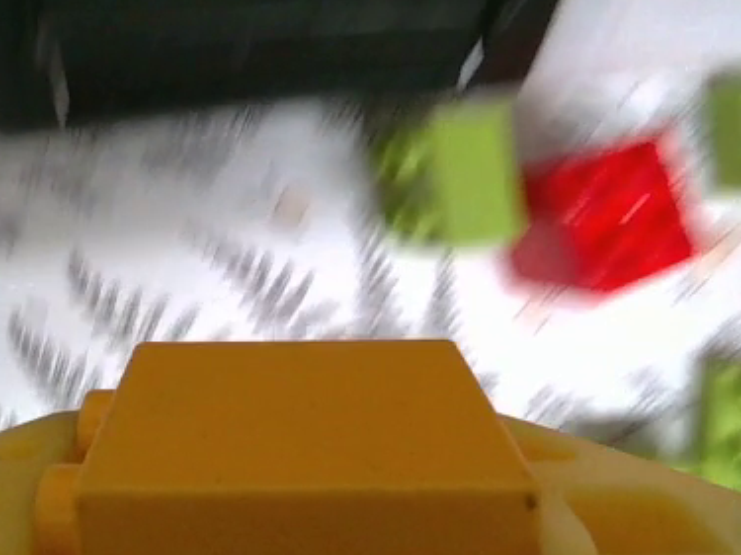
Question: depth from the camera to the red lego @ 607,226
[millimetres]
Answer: 172

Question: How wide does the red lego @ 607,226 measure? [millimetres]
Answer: 39

